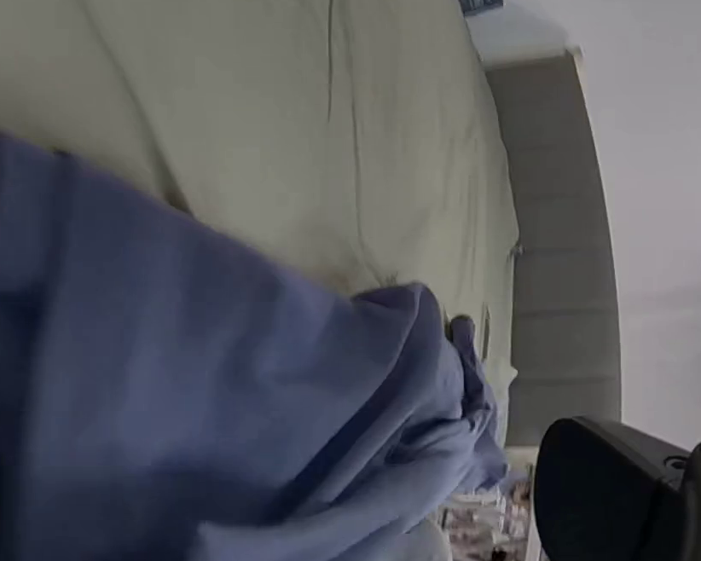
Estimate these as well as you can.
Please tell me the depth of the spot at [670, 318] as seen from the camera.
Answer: The depth is 2301 mm.
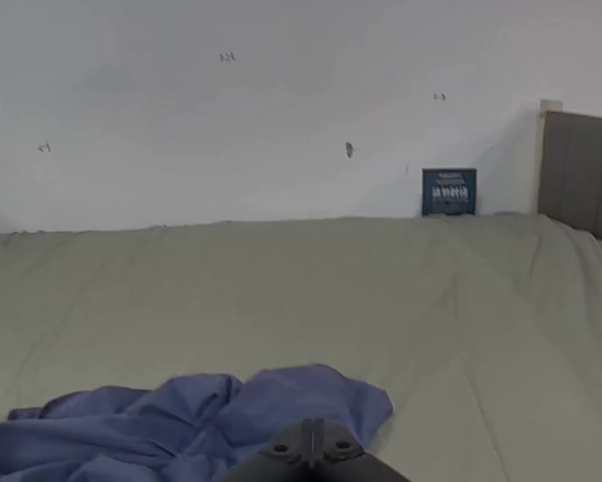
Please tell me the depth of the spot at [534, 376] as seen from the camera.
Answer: The depth is 454 mm.
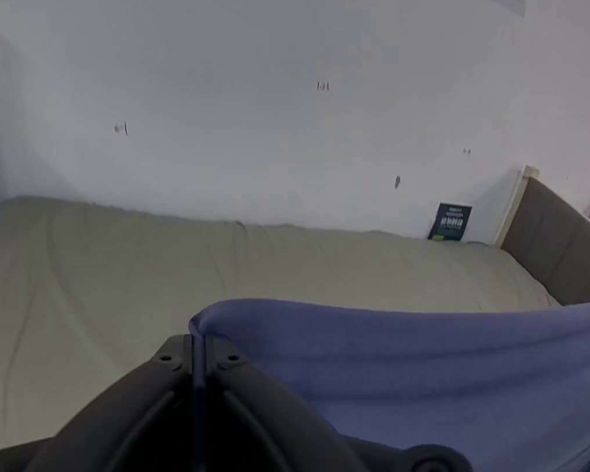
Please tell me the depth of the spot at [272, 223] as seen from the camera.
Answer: The depth is 1195 mm.
